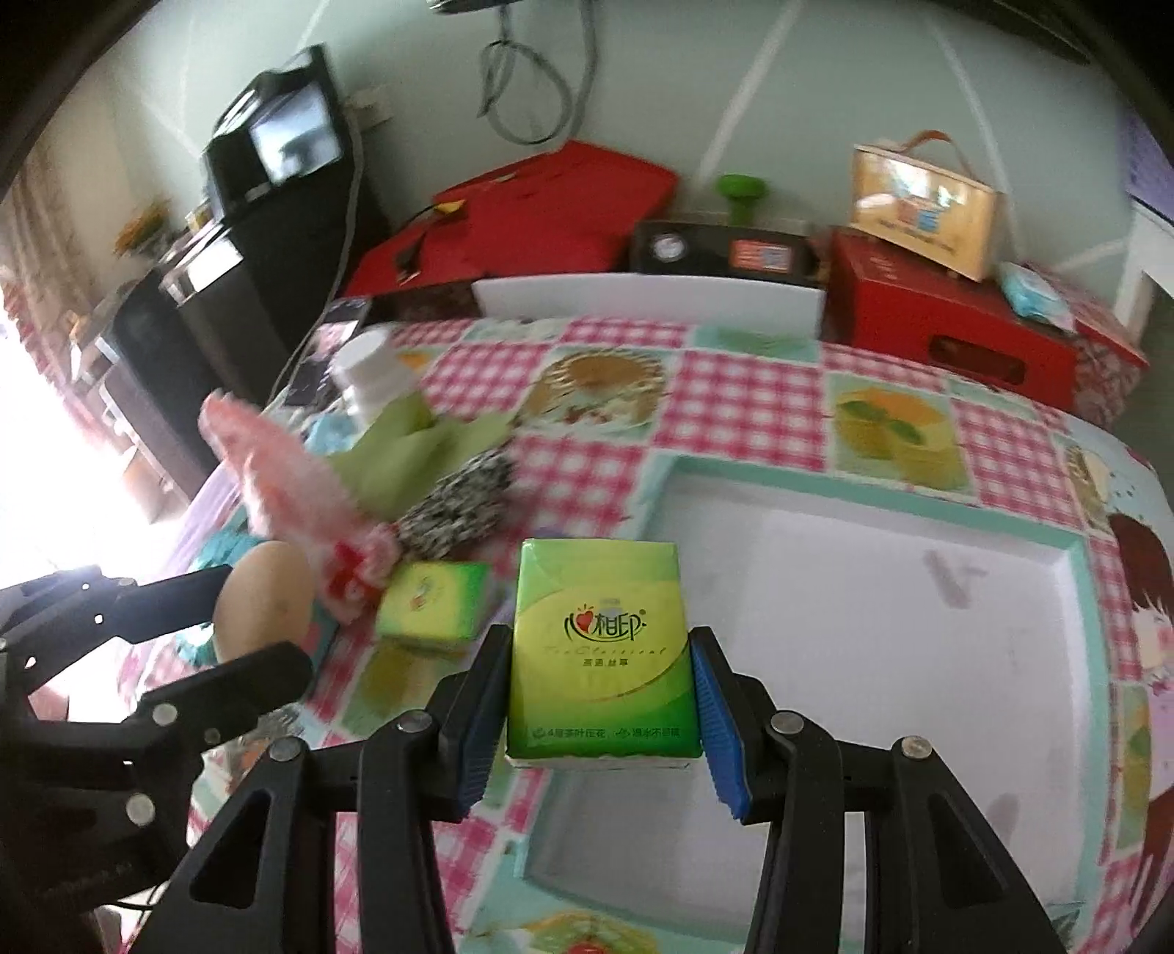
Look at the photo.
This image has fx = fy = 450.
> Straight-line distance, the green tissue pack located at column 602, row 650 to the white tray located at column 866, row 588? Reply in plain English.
The Euclidean distance from the green tissue pack located at column 602, row 650 to the white tray located at column 866, row 588 measures 0.181 m.
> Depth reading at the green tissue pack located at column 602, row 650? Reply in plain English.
The green tissue pack located at column 602, row 650 appears at a camera distance of 0.105 m.
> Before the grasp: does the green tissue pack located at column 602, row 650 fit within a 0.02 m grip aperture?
no
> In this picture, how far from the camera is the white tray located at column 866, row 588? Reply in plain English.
From the viewpoint of this photo, the white tray located at column 866, row 588 is 0.212 m away.
